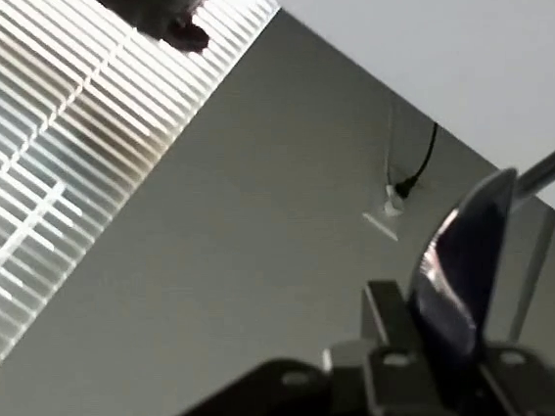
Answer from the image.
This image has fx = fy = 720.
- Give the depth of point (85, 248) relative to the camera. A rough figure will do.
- 103 cm.
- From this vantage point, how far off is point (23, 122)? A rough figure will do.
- 107 cm.
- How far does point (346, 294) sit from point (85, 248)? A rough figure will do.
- 39 cm.
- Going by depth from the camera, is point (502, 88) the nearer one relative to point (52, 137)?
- Yes.
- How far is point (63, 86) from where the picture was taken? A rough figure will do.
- 111 cm.
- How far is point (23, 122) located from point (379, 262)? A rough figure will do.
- 58 cm.
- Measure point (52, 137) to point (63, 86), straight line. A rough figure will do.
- 9 cm.
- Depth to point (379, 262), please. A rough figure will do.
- 113 cm.
